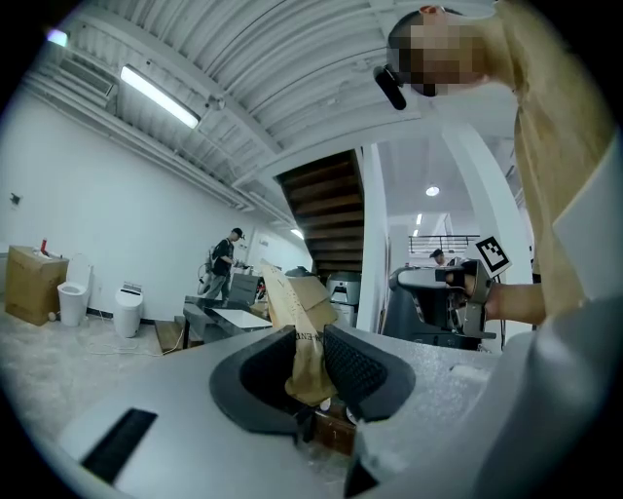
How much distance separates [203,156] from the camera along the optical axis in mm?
2063

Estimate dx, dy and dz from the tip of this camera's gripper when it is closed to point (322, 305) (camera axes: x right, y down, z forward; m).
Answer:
(0.090, 0.441, 1.159)

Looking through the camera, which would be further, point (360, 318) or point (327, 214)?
point (327, 214)

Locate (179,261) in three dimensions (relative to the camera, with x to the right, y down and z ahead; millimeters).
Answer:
(-2378, 201, 2118)

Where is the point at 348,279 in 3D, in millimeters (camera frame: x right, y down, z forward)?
(496, 394, 1961)

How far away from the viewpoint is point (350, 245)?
2.712 metres

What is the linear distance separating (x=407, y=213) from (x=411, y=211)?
0.276 metres

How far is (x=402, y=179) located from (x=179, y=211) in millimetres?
6385

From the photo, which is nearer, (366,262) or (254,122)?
(366,262)

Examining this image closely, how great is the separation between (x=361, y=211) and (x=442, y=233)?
26.070 feet

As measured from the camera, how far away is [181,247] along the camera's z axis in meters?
2.155

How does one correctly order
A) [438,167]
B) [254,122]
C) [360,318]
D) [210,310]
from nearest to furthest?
[210,310], [360,318], [254,122], [438,167]

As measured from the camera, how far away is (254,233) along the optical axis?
3641 mm

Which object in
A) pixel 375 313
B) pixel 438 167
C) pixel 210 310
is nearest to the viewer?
pixel 210 310

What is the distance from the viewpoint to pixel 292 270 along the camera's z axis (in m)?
2.325

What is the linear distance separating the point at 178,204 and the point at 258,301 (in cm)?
261.1

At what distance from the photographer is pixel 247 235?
11.384ft

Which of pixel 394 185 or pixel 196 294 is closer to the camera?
pixel 196 294

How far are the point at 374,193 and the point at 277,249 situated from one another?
140.09 inches

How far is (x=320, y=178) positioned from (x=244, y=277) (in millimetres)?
1806

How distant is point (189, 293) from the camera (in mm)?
2228

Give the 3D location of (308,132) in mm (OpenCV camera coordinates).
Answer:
(-49, -1573, 1641)

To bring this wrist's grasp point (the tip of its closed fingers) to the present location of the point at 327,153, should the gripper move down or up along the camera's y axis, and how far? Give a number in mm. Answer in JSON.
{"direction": "up", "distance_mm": 1288}

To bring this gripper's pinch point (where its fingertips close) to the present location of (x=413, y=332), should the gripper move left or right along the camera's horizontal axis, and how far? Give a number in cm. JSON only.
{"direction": "right", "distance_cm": 65.5}

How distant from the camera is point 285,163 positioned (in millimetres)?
1911

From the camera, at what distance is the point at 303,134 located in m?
1.698

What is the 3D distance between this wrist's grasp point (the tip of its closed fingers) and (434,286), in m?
0.199
